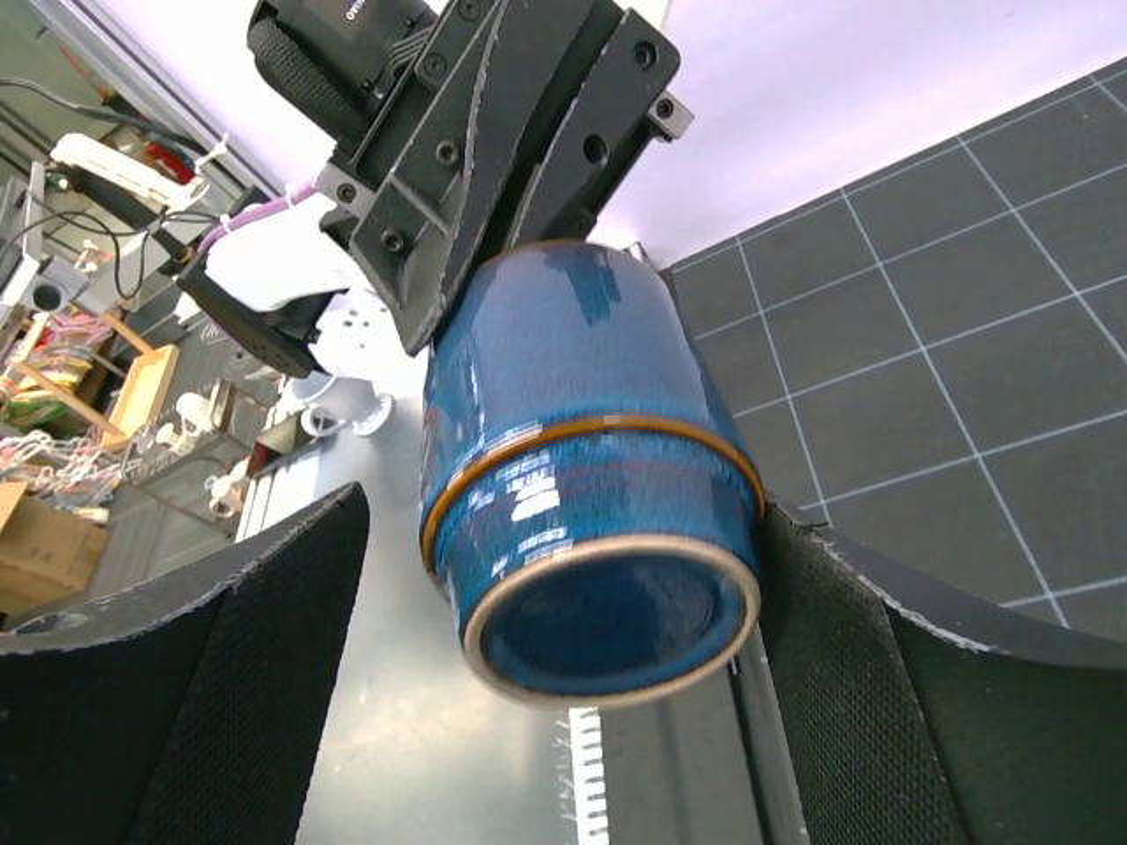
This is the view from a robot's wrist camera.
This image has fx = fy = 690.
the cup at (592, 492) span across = 5.8 cm
